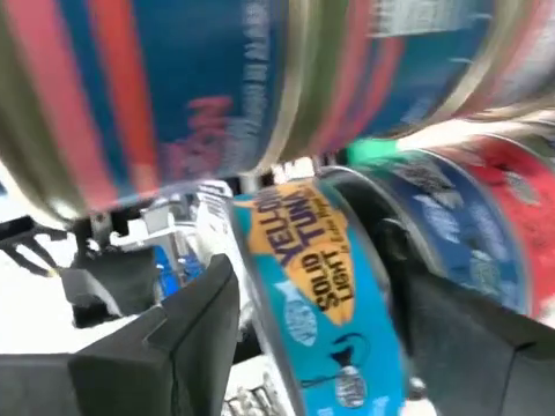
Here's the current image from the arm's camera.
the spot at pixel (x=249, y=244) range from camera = 3.6 inches.
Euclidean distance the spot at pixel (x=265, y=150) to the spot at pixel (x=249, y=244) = 1.1 inches.
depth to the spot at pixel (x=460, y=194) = 4.3 inches.
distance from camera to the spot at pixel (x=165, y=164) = 2.6 inches.
